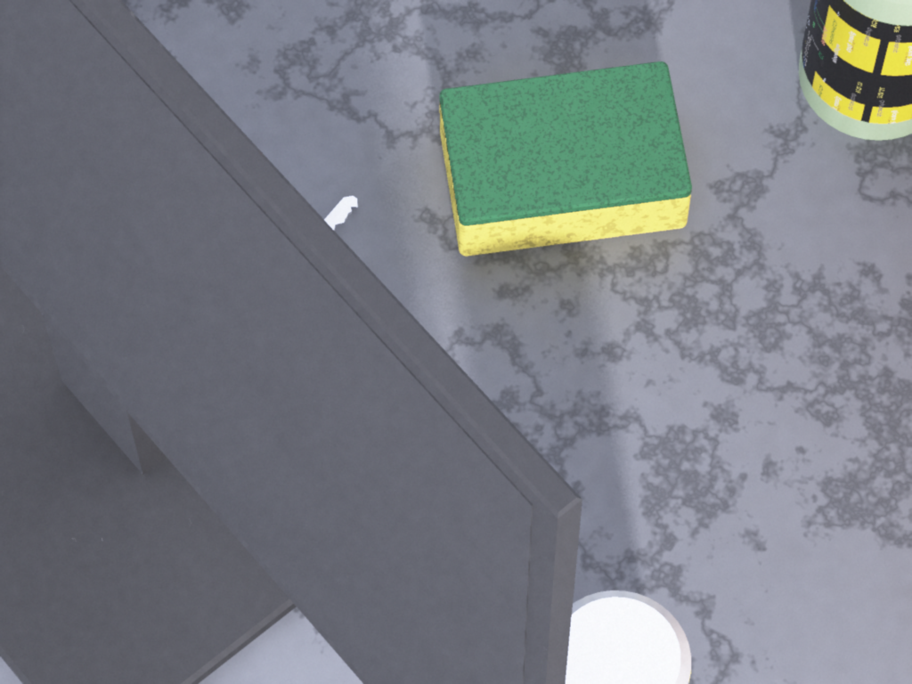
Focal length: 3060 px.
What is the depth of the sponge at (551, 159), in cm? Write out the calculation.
Real size ≈ 10.0 cm
Edge pixels: (447, 173), (682, 142)
Size in the image = √((682 - 447)² + (173 - 142)²) = 237 px
Depth = focal length · real size / size in the image = 3060 · 10.0 / 237 = 129.1 cm
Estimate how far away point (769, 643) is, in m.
1.230
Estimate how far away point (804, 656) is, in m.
1.228
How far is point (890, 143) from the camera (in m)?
1.324
